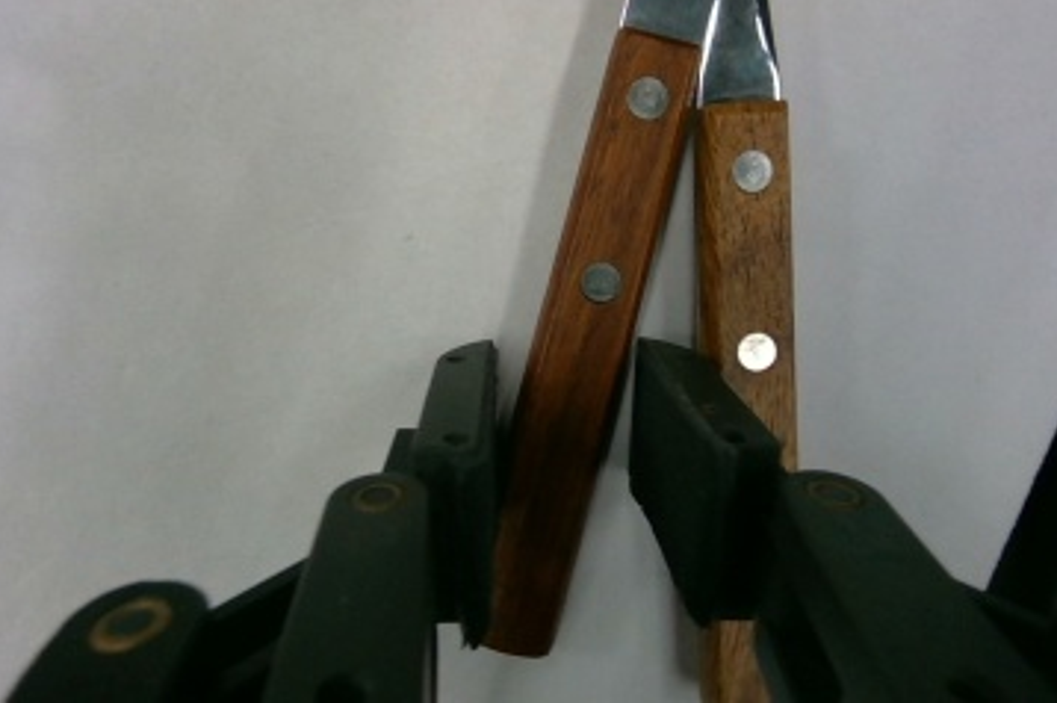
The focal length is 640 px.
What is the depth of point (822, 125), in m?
0.107
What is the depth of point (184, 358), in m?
0.110
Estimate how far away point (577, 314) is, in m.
0.104
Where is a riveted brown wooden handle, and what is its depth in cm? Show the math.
Pixel: (633, 152)
Opposite edges: (504, 651), (659, 38)
Size in the image = sqrt((659 - 504)**2 + (651 - 38)**2) = 632 px
True size ~ 10.2 cm
Depth = focal length * true size / size in the image = 640 * 10.2 / 632 = 10.3 cm
